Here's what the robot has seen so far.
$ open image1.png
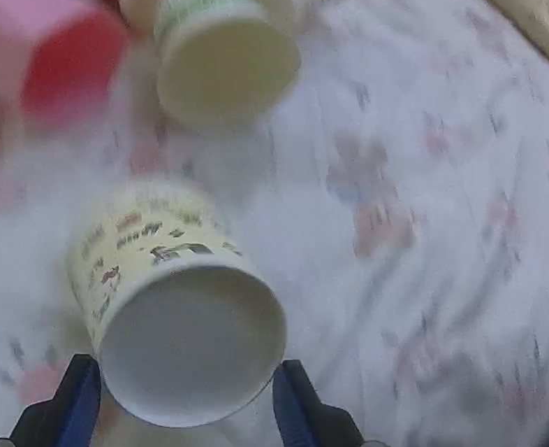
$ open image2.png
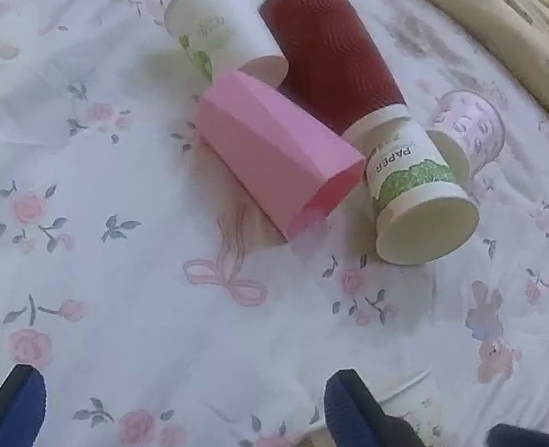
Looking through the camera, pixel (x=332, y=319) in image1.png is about 19.2 cm away.
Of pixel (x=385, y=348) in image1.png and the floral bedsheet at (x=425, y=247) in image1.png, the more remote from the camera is the floral bedsheet at (x=425, y=247) in image1.png.
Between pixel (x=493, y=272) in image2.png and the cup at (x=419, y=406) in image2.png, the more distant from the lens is pixel (x=493, y=272) in image2.png.
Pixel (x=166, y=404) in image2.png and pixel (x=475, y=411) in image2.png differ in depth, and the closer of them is pixel (x=166, y=404) in image2.png.
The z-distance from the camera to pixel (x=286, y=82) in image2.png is 32.1 cm.
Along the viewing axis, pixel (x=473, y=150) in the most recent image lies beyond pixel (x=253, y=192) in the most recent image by 5.3 cm.
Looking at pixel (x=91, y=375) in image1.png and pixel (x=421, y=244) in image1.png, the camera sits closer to pixel (x=91, y=375) in image1.png.
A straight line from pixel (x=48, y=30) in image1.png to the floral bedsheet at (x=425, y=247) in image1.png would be 21.2 cm long.
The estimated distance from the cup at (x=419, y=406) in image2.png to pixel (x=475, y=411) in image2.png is 10.6 cm.
